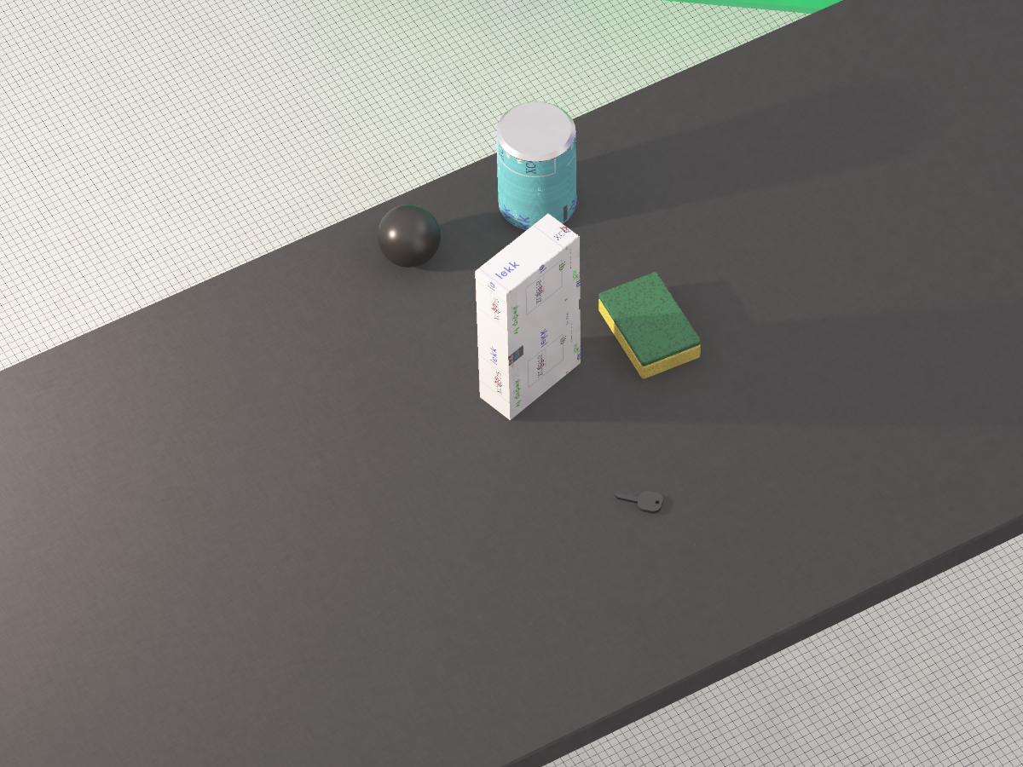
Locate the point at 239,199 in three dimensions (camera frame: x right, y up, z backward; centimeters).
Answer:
(-31.4, 21.2, -547.2)

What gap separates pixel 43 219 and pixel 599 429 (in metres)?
1.300

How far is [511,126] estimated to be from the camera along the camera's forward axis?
442.2cm

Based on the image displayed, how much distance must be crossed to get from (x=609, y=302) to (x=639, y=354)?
0.225ft

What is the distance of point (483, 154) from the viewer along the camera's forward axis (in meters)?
5.508

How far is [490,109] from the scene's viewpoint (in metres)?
5.550

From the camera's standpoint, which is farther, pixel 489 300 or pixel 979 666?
pixel 979 666

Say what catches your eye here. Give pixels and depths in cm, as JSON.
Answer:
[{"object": "key", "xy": [644, 500], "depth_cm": 428.5}, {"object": "box", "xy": [528, 316], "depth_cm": 425.9}]

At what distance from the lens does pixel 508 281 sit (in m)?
4.211

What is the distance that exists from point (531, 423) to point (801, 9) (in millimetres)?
1410

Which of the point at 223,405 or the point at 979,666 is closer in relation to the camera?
the point at 223,405

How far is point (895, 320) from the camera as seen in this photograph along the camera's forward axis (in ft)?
14.477

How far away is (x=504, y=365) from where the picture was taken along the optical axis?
4.289m

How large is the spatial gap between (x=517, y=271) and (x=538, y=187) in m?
0.228

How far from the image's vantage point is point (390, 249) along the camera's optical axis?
442.6cm

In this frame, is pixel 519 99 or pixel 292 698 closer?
pixel 292 698

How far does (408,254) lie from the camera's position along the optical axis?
442.3 cm

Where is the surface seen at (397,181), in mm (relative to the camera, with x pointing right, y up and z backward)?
(-132, 234, -5485)
